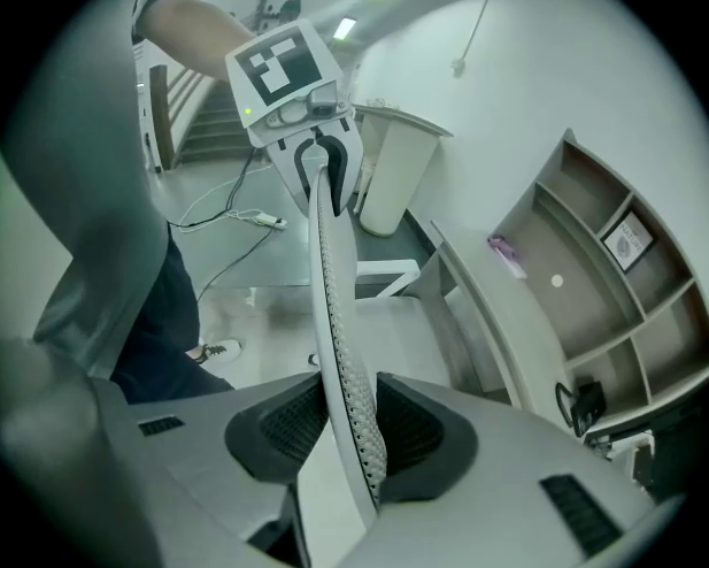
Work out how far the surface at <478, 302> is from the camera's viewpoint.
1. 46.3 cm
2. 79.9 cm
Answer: 1.
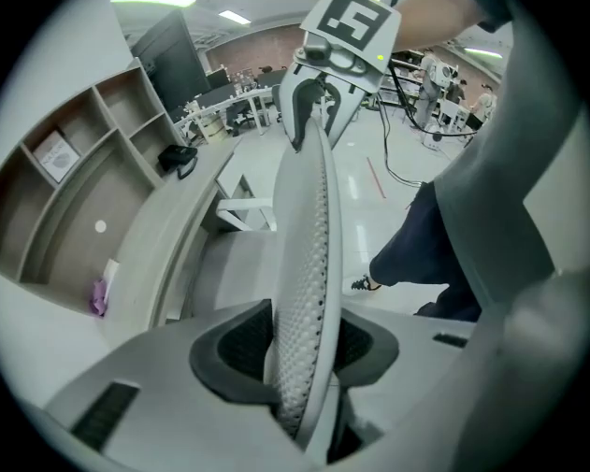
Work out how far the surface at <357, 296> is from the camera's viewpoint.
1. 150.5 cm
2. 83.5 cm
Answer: 2.
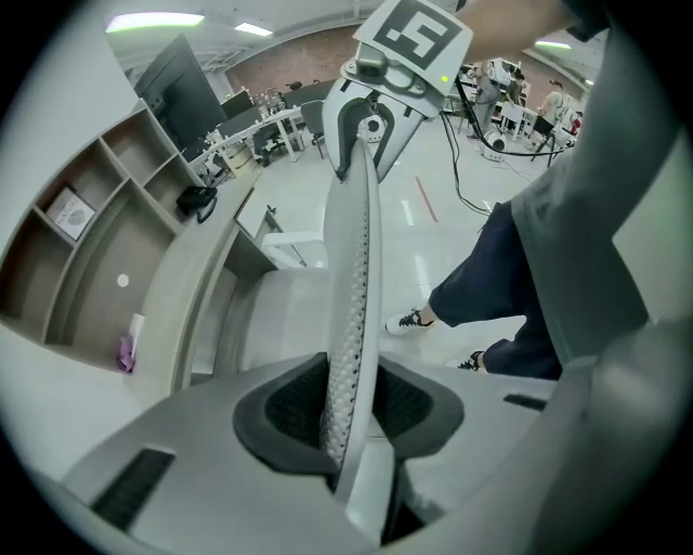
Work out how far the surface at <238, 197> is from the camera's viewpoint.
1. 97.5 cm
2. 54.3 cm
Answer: 2.
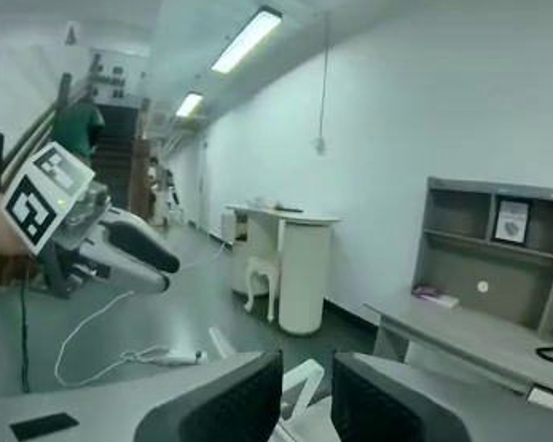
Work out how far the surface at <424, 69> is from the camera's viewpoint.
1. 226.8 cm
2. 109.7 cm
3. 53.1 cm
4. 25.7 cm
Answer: 2.
